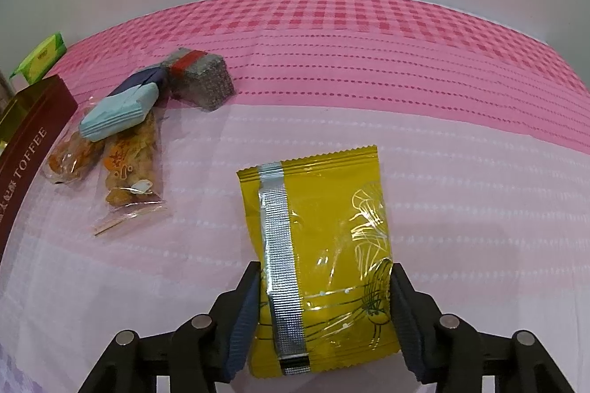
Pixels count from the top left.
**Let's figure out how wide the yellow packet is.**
About 0.052 meters, judging by the image.

